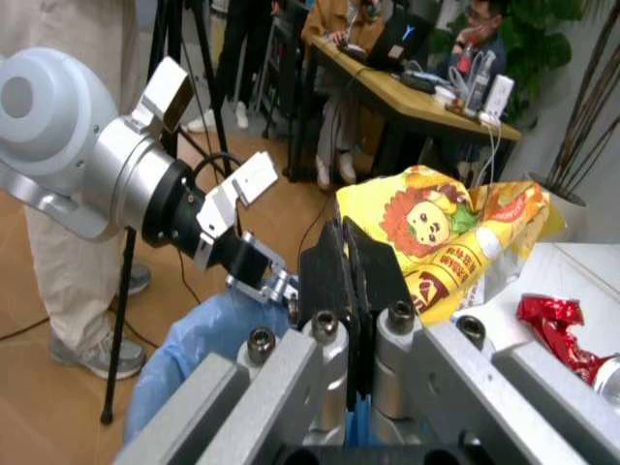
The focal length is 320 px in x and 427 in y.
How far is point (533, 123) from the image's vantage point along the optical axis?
2409 millimetres

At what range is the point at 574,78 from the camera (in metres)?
2.173

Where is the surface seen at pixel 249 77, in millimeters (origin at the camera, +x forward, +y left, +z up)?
(2681, 496, 999)

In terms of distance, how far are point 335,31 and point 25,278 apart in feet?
6.057

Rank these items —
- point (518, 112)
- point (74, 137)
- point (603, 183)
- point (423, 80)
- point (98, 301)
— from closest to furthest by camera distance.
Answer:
point (74, 137) < point (98, 301) < point (423, 80) < point (603, 183) < point (518, 112)

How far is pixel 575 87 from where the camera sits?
216.7 cm

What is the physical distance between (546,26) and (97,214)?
109.44 inches

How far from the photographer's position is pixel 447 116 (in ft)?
4.246

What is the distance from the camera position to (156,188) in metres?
0.309

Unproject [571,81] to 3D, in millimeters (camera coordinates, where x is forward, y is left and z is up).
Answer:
(2192, -1858, 795)

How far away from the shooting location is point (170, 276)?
52.93 inches

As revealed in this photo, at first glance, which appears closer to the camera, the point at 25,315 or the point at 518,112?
the point at 25,315

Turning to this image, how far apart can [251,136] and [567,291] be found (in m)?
2.386

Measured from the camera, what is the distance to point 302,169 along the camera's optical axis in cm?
221.9

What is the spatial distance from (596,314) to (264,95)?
107.43 inches

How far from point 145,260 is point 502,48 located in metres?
2.057

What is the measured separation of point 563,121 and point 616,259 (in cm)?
215.6

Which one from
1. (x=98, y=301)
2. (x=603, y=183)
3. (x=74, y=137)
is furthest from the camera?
(x=603, y=183)

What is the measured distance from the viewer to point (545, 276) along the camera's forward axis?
18.22 inches

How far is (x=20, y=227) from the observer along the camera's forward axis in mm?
1279

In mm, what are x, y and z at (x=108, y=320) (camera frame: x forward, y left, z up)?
(995, 639, -210)

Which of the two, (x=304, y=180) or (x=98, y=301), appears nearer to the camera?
(x=98, y=301)

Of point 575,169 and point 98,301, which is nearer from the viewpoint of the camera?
point 98,301
